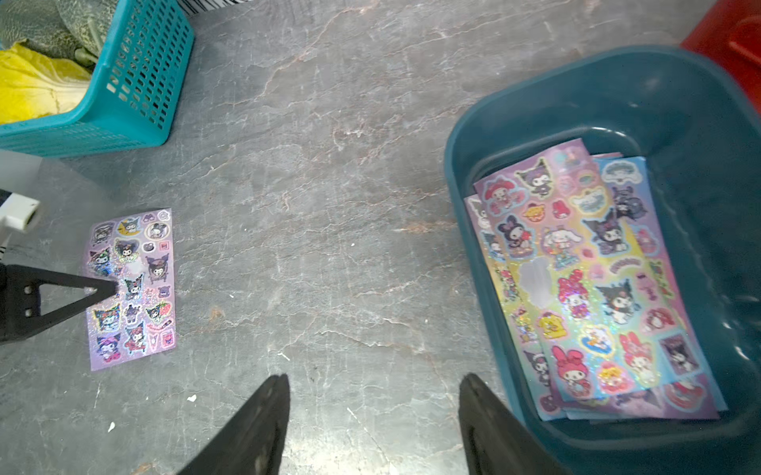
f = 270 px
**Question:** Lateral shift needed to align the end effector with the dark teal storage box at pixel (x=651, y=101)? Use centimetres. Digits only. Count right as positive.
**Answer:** 18.4

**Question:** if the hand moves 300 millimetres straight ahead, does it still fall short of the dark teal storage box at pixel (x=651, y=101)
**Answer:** no

